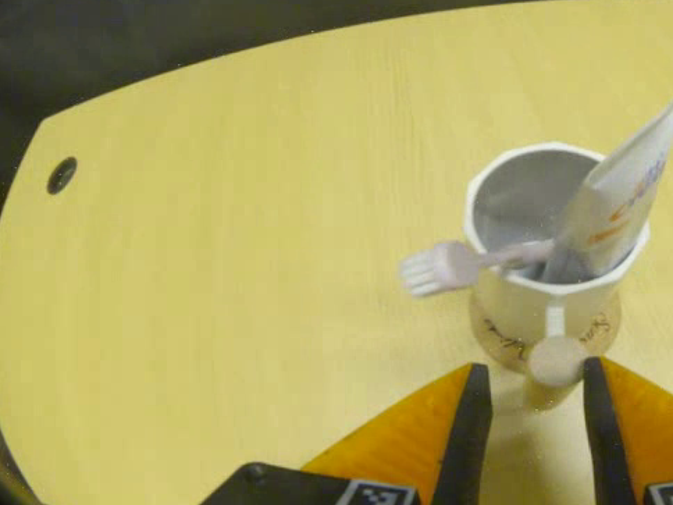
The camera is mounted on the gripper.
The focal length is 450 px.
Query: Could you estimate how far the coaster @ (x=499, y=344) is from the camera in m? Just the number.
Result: 0.267
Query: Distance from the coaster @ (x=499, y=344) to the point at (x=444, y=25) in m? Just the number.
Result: 0.424
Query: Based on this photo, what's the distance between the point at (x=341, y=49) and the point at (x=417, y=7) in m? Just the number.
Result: 0.145
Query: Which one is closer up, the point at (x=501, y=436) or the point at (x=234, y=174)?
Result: point at (x=501, y=436)
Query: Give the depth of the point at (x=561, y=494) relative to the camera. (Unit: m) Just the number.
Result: 0.214
